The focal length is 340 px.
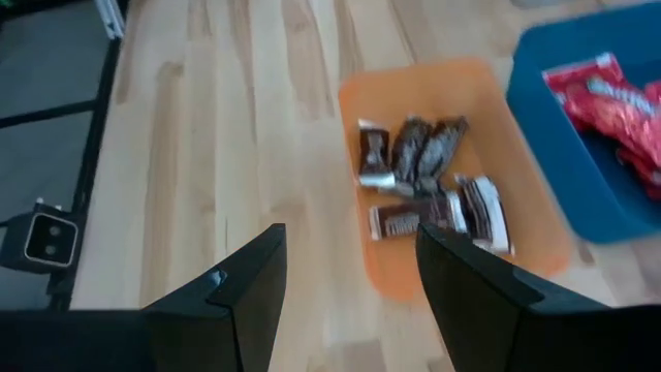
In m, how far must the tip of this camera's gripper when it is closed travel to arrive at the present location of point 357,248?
0.185

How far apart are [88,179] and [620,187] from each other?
1.698 feet

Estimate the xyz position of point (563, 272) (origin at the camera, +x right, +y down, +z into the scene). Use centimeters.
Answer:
(18.1, 6.8, 25.7)

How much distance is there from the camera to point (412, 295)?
267 millimetres

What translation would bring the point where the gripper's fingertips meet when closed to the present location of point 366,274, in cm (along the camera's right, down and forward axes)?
(2.0, 5.6, 17.0)

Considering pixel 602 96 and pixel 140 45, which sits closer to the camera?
pixel 602 96

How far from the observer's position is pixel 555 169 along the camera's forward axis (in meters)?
0.272

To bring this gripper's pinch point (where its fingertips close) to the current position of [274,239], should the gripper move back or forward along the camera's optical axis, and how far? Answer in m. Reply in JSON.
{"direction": "back", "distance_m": 0.020}

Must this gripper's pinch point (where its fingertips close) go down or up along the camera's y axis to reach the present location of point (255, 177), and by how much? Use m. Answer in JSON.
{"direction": "up", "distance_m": 0.026}

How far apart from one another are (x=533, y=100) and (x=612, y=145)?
0.086 metres

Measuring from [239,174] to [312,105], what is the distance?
108 mm

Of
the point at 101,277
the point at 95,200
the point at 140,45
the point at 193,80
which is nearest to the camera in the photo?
the point at 101,277

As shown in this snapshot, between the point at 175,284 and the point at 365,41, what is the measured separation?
1.084 feet

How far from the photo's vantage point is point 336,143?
341 mm

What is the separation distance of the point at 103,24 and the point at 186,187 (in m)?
0.317

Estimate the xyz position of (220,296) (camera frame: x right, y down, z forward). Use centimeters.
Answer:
(-2.0, 2.0, 6.0)

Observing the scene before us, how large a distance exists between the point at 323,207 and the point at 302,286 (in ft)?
0.241

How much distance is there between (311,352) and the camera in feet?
0.852

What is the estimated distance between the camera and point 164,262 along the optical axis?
0.310 m

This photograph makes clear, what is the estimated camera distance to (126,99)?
41.6 cm

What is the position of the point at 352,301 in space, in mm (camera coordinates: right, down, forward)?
(19, 95, 272)

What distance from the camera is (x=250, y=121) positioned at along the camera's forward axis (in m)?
0.370

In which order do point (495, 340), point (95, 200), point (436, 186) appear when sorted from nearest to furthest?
point (495, 340), point (436, 186), point (95, 200)

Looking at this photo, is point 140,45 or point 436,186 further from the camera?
point 140,45

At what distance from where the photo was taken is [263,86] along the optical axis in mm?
390

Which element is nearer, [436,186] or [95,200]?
[436,186]

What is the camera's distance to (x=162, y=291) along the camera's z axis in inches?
11.75
